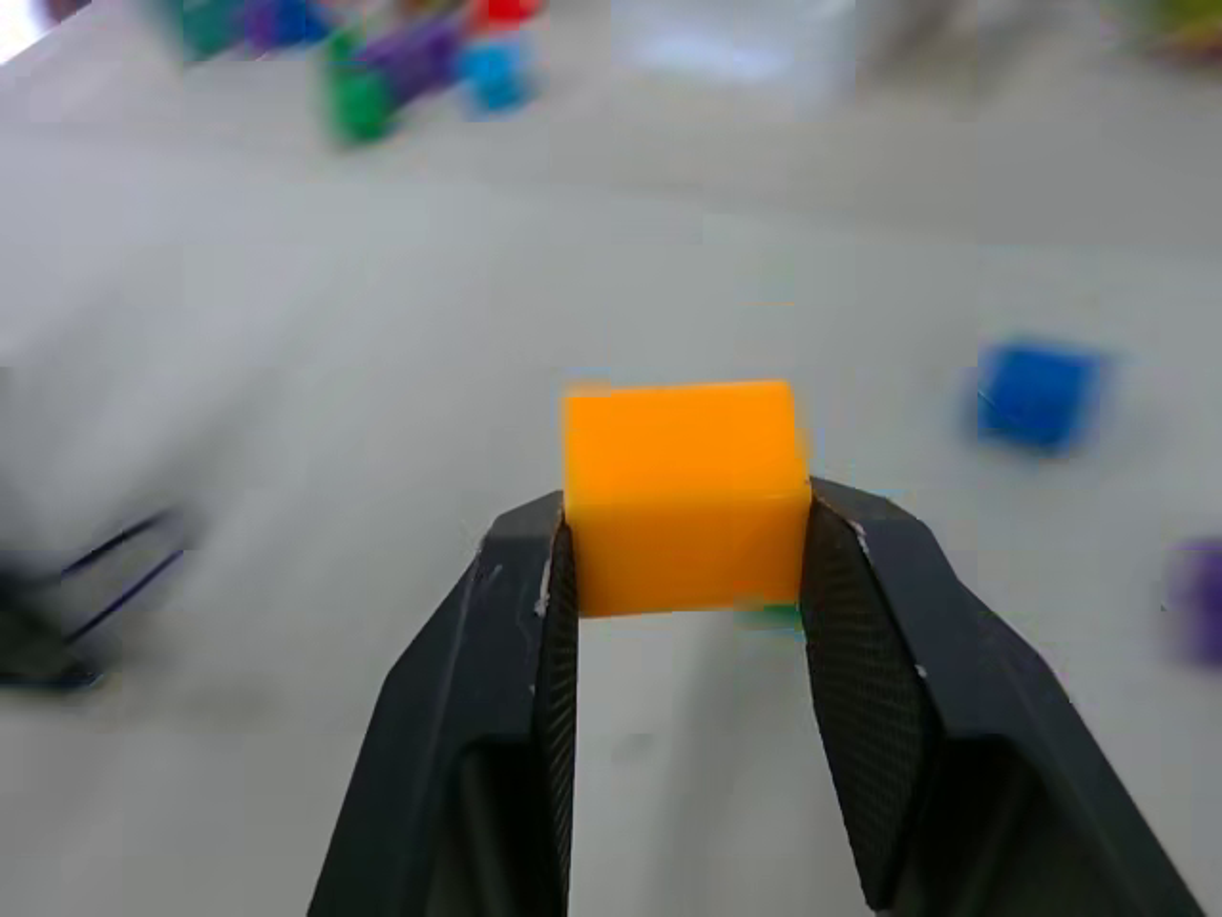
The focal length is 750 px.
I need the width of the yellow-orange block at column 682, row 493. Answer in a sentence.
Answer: Side to side, the width of the yellow-orange block at column 682, row 493 is about 29mm.
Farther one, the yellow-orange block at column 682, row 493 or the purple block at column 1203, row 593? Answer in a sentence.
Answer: Checking the yellow-orange block at column 682, row 493 against the purple block at column 1203, row 593, the farther from the camera turns out to be the purple block.
